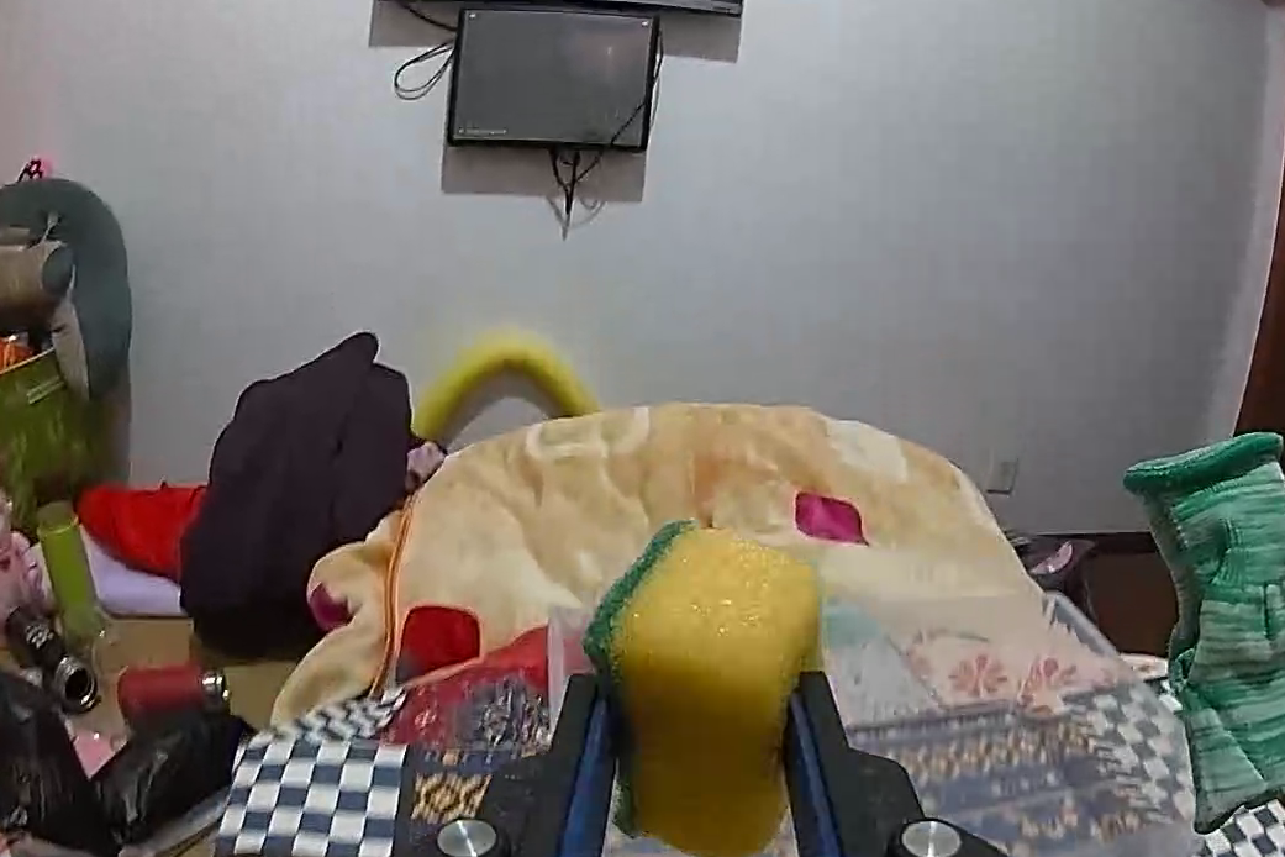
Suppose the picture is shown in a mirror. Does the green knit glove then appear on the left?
Yes
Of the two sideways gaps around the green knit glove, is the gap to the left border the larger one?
Yes
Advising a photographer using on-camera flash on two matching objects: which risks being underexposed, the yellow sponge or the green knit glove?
The green knit glove
